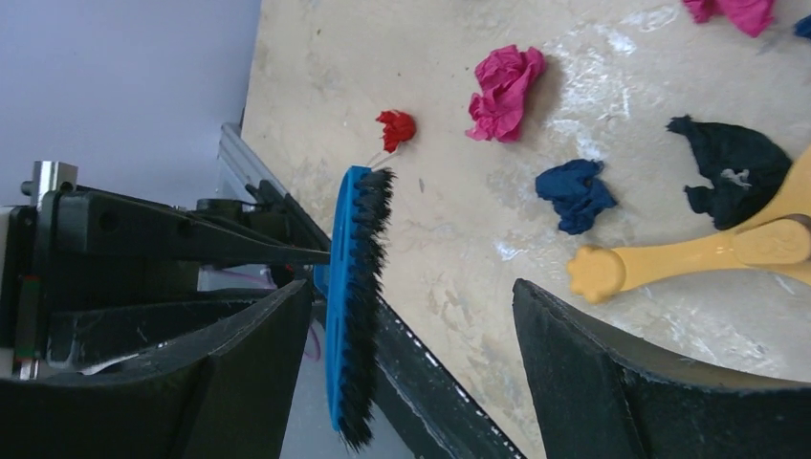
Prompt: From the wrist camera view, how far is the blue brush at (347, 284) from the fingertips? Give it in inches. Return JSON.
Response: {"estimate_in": 1.1}

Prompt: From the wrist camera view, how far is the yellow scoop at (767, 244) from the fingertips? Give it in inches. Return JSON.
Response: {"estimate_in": 6.7}

